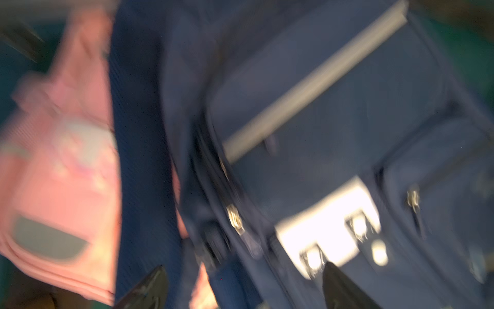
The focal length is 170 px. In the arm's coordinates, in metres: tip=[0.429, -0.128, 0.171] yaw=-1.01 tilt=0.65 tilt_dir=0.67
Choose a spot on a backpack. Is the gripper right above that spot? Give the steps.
Backpack: pixel (320, 107)
Going straight down, the gripper lands at: (251, 227)
Offset right in the image ~ 0.071 m
Offset up in the image ~ 0.110 m
Image right, in the arm's axes = (cos(yaw), sin(yaw)) = (cos(-1.01), sin(-1.01)) = (0.532, -0.847)
Image up, in the arm's axes = (-sin(yaw), cos(yaw)) = (0.847, 0.532)
Move = offset right * image right + offset up * image up = 0.071 * (0.532, -0.847) + 0.110 * (0.847, 0.532) = (0.131, -0.002) m
Goal = tip + move = (0.429, -0.128) + (0.131, -0.002) = (0.560, -0.130) m
Length of the move = sqrt(0.131**2 + (-0.002)**2) = 0.131 m
Lined up (within 0.02 m)? 0.131 >= 0.02, so no
